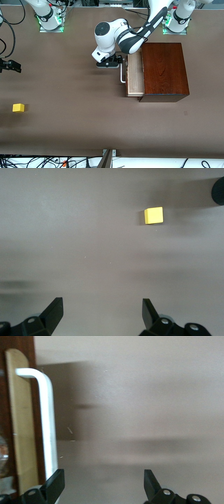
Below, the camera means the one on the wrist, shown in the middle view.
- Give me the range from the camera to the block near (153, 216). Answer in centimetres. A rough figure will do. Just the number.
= 44
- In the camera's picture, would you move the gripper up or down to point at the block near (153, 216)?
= up
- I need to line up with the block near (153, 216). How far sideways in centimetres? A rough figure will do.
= 15 right
